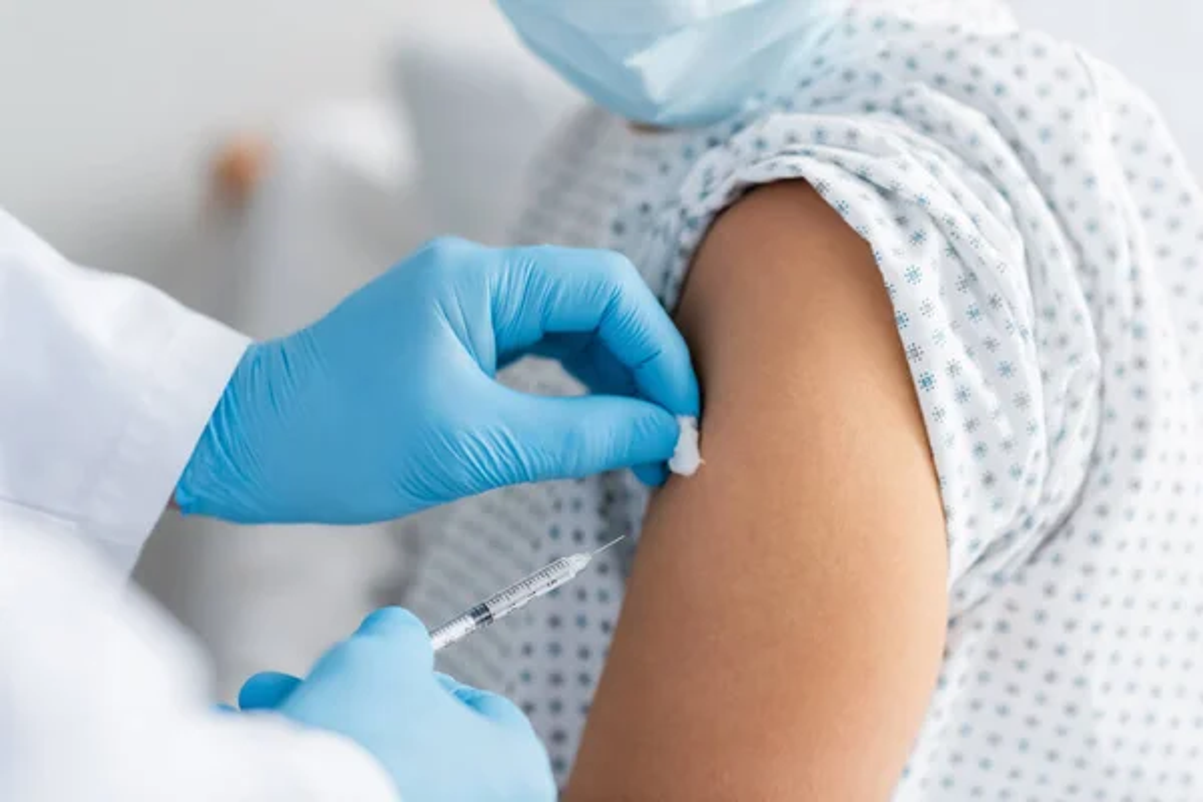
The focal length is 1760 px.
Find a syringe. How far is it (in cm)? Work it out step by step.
Position in the image: (514, 596)
Endpoints: (434, 642), (624, 536)
Apparent size = √((624 - 434)² + (642 - 536)²) = 218 px
True size ≈ 6.8 cm
Depth = focal length · true size / apparent size = 1760 · 6.8 / 218 = 54.9 cm
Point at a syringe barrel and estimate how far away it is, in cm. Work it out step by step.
Position in the image: (532, 588)
Endpoints: (490, 610), (576, 564)
Apparent size = √((576 - 490)² + (610 - 564)²) = 98 px
True size ≈ 3.0 cm
Depth = focal length · true size / apparent size = 1760 · 3.0 / 98 = 53.9 cm
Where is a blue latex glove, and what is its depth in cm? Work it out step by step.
Position in the image: (442, 391)
Endpoints: (193, 456), (674, 331)
Apparent size = √((674 - 193)² + (456 - 331)²) = 497 px
True size ≈ 16.2 cm
Depth = focal length · true size / apparent size = 1760 · 16.2 / 497 = 57.4 cm
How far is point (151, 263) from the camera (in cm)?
70.8
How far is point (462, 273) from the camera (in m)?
0.573
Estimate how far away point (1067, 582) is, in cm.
57.7
